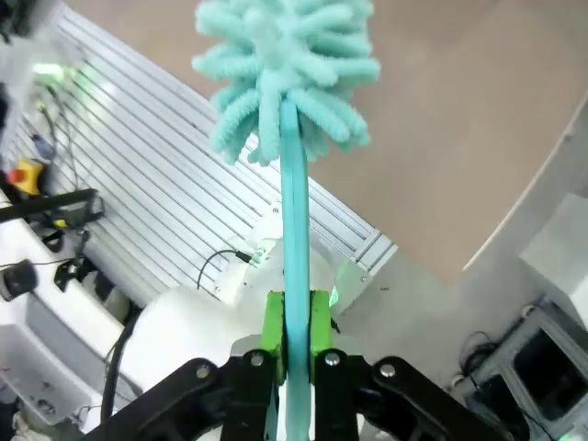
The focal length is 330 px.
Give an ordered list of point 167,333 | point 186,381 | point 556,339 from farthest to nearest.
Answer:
1. point 556,339
2. point 167,333
3. point 186,381

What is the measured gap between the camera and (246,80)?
0.13 metres

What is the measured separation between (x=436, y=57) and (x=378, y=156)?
170mm

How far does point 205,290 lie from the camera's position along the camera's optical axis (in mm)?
693

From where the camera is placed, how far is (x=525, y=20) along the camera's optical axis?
1.141ft

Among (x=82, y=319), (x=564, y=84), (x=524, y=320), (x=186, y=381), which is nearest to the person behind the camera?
(x=186, y=381)

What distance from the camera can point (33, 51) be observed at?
20.51 inches

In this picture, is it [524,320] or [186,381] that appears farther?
[524,320]

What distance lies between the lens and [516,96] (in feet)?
1.25

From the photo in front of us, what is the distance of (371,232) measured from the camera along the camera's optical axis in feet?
1.98

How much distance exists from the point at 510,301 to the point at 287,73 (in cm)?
159.6

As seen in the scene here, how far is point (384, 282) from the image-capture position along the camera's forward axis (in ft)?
4.48

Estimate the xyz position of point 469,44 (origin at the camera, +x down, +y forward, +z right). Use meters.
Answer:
(-0.261, 0.378, 0.252)

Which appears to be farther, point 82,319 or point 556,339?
point 556,339

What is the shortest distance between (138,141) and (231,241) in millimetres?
294

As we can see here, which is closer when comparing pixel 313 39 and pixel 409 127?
pixel 313 39

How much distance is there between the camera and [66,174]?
689 millimetres

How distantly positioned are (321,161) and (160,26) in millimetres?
348

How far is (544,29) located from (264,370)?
589 mm

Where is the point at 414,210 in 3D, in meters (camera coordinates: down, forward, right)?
(-0.022, 0.448, 0.171)

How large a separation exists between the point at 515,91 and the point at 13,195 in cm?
112.7

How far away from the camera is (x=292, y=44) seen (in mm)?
114

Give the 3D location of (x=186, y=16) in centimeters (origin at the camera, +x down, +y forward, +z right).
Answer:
(-33.0, 43.2, -16.9)
